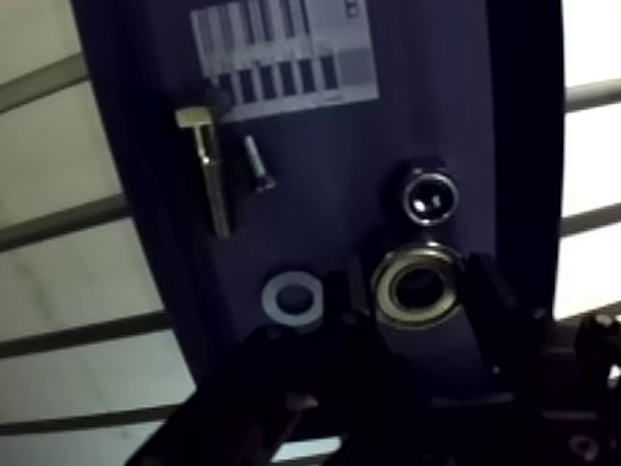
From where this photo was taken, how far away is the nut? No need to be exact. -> 17 centimeters
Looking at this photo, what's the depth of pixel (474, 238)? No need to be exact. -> 19 centimeters
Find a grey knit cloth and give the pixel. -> No grey knit cloth in view, so I can't say.
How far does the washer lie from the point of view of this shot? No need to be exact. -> 20 centimeters
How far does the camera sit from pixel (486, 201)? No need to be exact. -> 18 centimeters
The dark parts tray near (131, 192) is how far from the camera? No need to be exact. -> 15 centimeters
